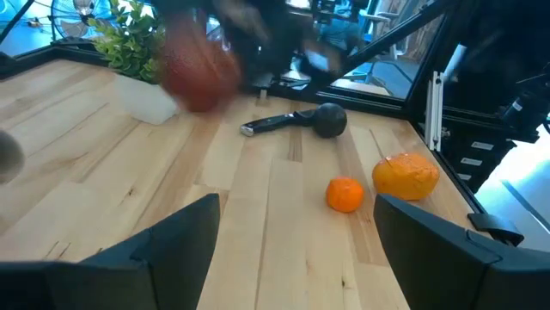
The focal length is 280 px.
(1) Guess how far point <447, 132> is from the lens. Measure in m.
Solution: 0.592 m
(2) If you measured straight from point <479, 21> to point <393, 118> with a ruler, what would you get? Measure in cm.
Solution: 26.3 cm
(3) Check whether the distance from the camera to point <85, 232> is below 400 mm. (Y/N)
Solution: Y
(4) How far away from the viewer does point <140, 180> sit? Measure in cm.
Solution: 31.5 cm
